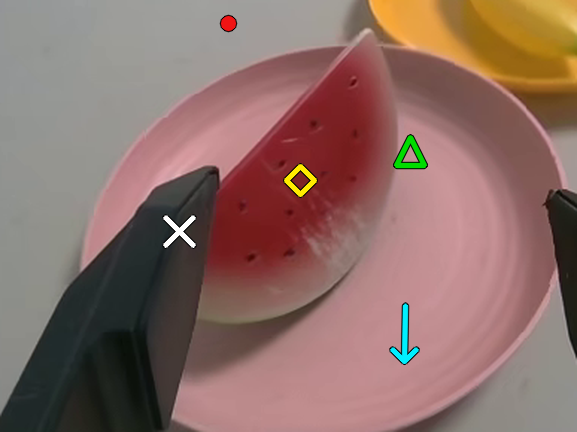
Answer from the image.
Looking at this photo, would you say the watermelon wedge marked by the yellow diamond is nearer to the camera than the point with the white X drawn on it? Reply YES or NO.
NO
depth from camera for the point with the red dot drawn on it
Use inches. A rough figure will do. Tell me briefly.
About 14 inches from the camera.
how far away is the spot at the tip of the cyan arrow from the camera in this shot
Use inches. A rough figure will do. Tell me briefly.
8 inches from the camera.
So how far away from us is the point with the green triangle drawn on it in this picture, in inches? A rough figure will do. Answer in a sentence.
The depth is 10 inches.
